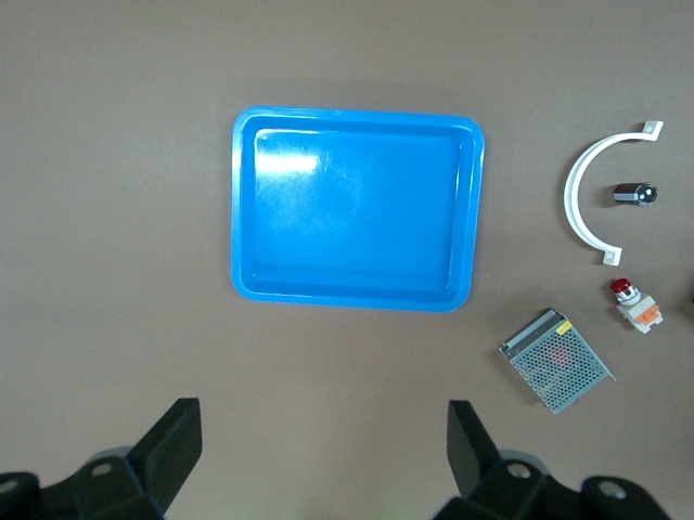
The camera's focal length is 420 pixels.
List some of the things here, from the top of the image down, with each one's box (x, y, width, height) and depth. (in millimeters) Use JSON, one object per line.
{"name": "blue plastic tray", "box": [231, 107, 254, 205], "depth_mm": 596}
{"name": "white curved handle", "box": [564, 121, 100, 144], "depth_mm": 549}
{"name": "metal power supply", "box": [500, 309, 114, 105], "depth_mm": 586}

